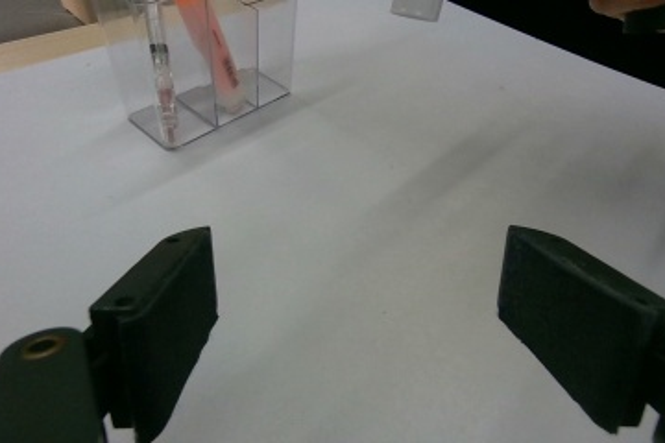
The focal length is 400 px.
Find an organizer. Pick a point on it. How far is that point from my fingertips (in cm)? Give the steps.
Where the fingertips would meet: at (363, 244), depth ~ 11.2 cm
Organizer: at (200, 50), depth ~ 25.5 cm
Ahead = object depth - fingertip depth = 25.5 - 11.2 = 14.3 cm
Right of the fingertips ~ -9.0 cm
Down from the fingertips ~ -11.6 cm
Distance = sqrt(ahead**2 + right**2 + down**2) = sqrt(14.3**2 + (-9.0)**2 + (-11.6)**2) = 20.5 cm
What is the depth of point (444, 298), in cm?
23.0
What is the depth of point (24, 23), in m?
1.736
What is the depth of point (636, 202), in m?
0.310
